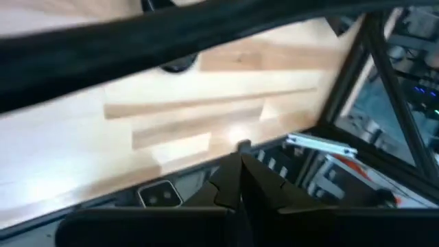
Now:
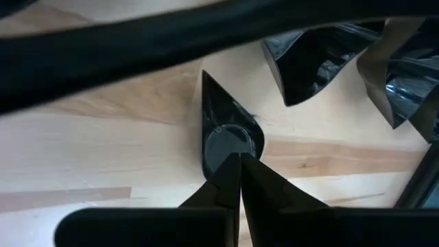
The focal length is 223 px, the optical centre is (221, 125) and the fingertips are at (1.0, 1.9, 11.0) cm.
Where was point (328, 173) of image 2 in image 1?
[262, 68]
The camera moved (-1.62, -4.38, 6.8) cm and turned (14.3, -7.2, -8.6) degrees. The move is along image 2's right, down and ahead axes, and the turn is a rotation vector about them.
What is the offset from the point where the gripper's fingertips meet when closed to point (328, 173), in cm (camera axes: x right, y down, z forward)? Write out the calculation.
Match in image 1: (262, 68)
Lens distortion: small
Corrected for the turn = (262, 68) rotated by (-14.3, 7.2, 8.6) degrees = (294, 133)
Parallax in y = 133 − 173 = -40 px
Pixels from centre = 133 − 125 = 8 px
Depth = (focal length × move down − pixels from centre × move ahead) / parallax = (223 × (-4.38) − 8 × 6.8) / (-40) = (-976.74 − 54.4) / (-40) = -1031.14 / (-40) = 25.8 cm
Right of the camera ≈ 12.6 cm
Down from the camera ≈ 5.6 cm
From the fingertips = (right, down, depth) − fingertips = (12.6, 5.6, 25.8) − (1.0, 1.9, 11.0) = (11.6, 3.7, 14.8) cm
Would the fingertips close on that exact spot? no
